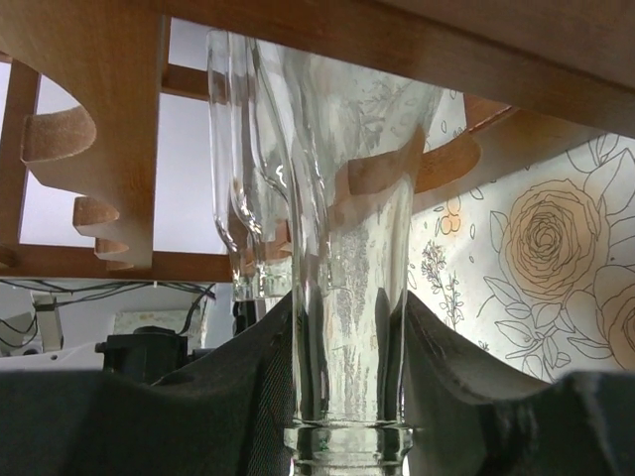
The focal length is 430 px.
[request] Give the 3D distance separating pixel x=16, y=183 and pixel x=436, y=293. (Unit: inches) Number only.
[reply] 15.9
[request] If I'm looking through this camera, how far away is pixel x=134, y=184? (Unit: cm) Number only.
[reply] 16.1
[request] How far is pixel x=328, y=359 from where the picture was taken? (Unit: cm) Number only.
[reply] 10.5
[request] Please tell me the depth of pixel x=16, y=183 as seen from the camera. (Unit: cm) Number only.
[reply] 41.3
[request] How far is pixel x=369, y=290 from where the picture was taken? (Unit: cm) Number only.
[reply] 10.8
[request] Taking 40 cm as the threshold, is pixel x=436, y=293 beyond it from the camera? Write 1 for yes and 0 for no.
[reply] 0
